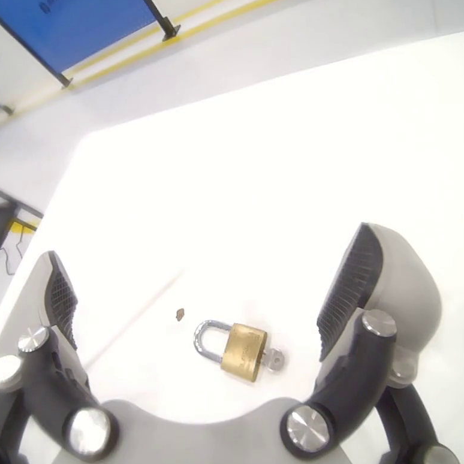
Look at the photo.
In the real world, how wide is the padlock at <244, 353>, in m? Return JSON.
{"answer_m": 0.045}
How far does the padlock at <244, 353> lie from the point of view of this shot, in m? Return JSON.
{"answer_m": 0.258}
